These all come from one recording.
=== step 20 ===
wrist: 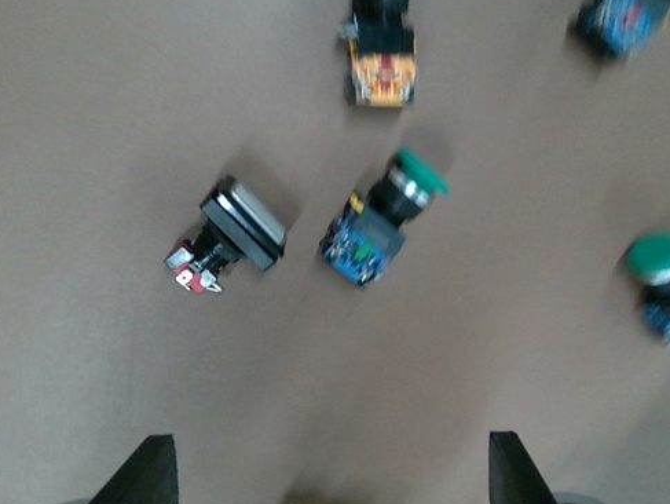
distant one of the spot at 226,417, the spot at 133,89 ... The spot at 226,417.
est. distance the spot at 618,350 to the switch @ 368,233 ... 22.8 cm.
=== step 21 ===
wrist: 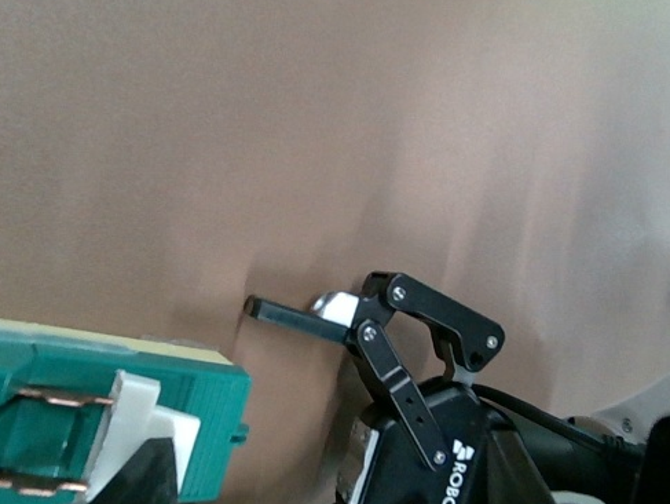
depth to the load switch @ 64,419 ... 14.5 cm.
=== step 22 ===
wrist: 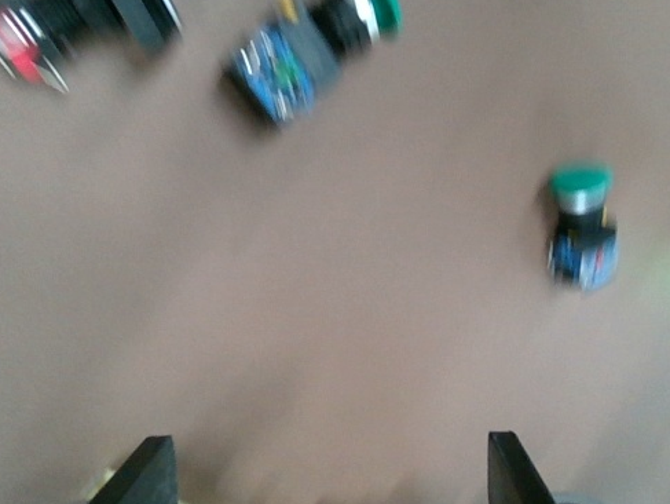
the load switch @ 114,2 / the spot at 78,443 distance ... 19.5 cm.
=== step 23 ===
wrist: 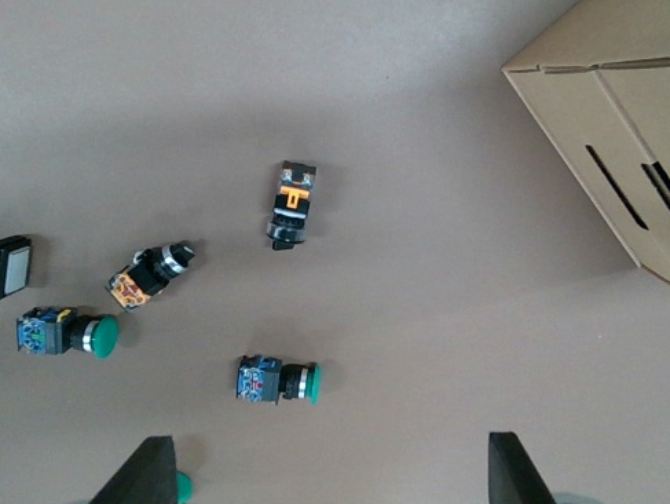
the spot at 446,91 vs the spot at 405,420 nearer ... The spot at 446,91.
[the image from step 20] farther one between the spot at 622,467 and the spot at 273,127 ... The spot at 622,467.
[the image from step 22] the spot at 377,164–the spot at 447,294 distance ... 9.7 cm.
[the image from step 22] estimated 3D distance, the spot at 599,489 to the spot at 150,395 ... 40.2 cm.
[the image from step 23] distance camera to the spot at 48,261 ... 50.3 cm.
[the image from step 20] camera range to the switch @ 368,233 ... 29.9 cm.
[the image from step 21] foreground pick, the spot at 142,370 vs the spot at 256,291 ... The spot at 142,370.
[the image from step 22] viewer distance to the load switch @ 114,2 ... 19.1 cm.
